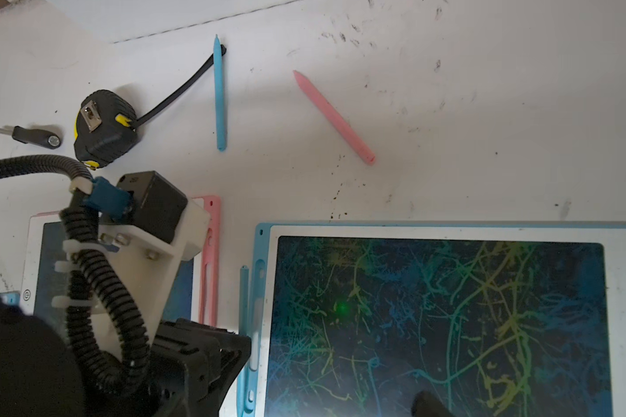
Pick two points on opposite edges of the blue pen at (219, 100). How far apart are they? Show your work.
Real size ≈ 11.8 cm
Edge pixels: (217, 36), (222, 150)
Size in the image = √((222 - 217)² + (150 - 36)²) = 114 px
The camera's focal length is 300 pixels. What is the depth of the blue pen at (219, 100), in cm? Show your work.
Depth = focal length × real size / size in the image = 300 × 11.8 / 114 = 31.1 cm
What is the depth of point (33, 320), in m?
0.088
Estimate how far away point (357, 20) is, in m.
0.273
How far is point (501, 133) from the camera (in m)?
0.221
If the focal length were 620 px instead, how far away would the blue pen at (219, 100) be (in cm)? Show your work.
Depth = focal length × real size / size in the image = 620 × 11.8 / 114 = 64.2 cm
